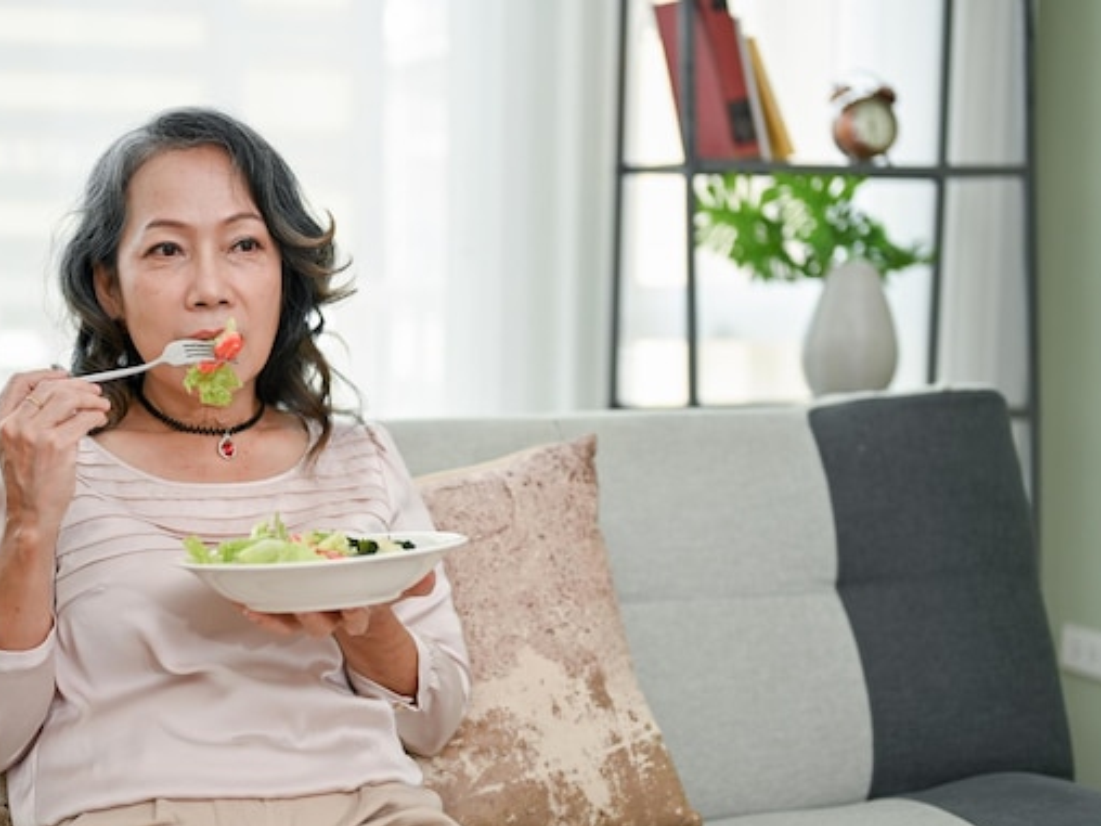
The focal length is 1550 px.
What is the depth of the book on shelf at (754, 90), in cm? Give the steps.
Edges: (741, 25), (767, 161)
True size ≈ 27.6 cm
Apparent size = √((767 − 741)² + (161 − 25)²) = 138 px
Distance from the camera = focal length × true size ÷ apparent size = 1550 × 27.6 ÷ 138 = 310.0 cm
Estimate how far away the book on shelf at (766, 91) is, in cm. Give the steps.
Edges: (753, 37), (785, 161)
True size ≈ 25.7 cm
Apparent size = √((785 − 753)² + (161 − 37)²) = 128 px
Distance from the camera = focal length × true size ÷ apparent size = 1550 × 25.7 ÷ 128 = 311.2 cm
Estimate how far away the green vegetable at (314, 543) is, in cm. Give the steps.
Edges: (183, 541), (415, 543)
True size ≈ 22.8 cm
Apparent size = √((415 − 183)² + (543 − 541)²) = 232 px
Distance from the camera = focal length × true size ÷ apparent size = 1550 × 22.8 ÷ 232 = 152.3 cm
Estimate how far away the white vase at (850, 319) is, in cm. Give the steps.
Edges: (852, 257), (851, 392)
True size ≈ 25.7 cm
Apparent size = √((852 − 851)² + (392 − 257)²) = 135 px
Distance from the camera = focal length × true size ÷ apparent size = 1550 × 25.7 ÷ 135 = 295.1 cm
